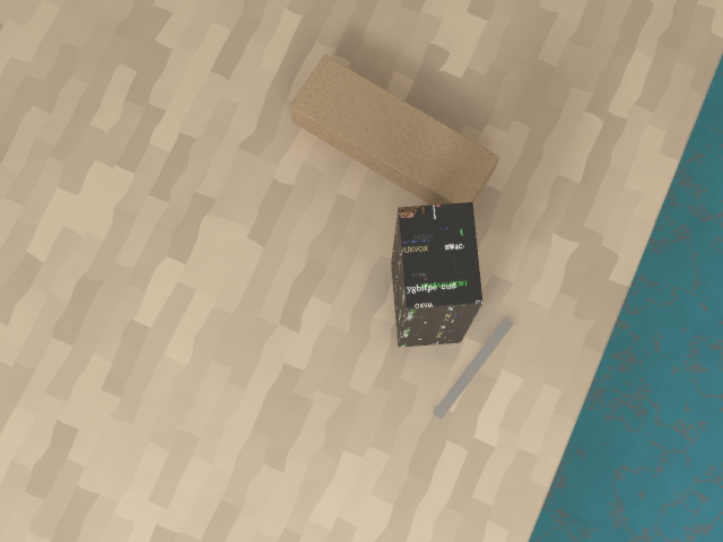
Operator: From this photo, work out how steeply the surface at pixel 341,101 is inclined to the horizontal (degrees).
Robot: 0 deg
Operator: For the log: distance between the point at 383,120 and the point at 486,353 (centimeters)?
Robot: 26.9 centimetres
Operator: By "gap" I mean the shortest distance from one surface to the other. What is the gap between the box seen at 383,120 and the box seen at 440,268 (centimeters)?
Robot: 4.1 centimetres
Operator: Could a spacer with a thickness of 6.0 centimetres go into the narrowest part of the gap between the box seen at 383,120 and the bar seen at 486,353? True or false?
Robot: true
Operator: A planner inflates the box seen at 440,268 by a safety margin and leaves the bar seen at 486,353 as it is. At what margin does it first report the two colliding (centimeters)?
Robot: 2.1 centimetres
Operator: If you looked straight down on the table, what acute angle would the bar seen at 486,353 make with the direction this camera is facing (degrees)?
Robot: 37 deg
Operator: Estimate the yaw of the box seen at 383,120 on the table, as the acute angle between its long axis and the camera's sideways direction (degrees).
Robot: 32 deg
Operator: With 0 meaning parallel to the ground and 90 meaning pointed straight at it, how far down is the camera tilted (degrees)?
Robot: 77 deg
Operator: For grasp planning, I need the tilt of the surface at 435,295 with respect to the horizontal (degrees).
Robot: 0 deg
